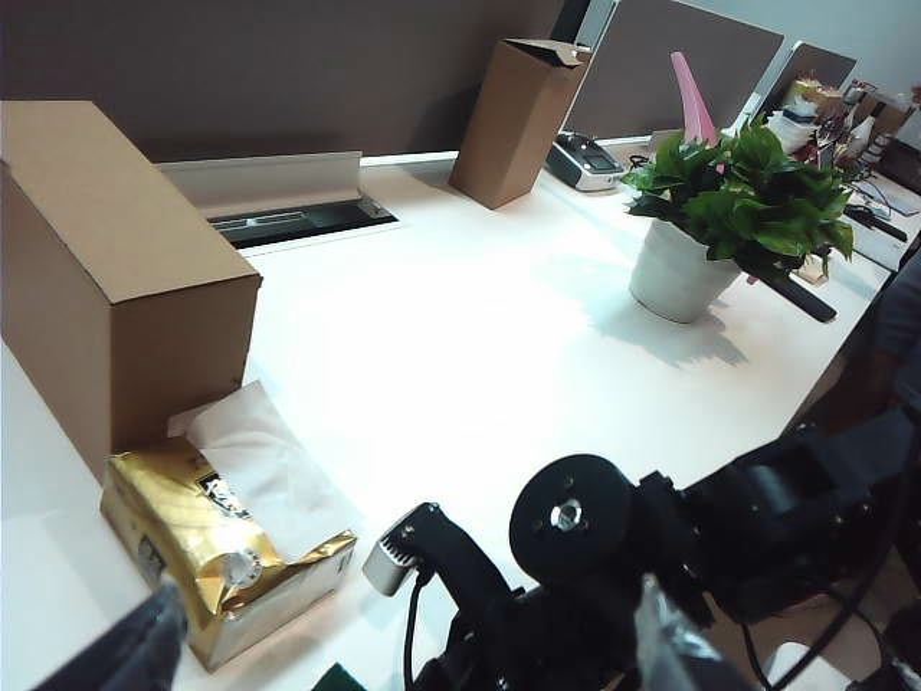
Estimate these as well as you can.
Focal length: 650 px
1. Tell the distance of the fingers tips to the tissue pack at (223, 540).
33 centimeters
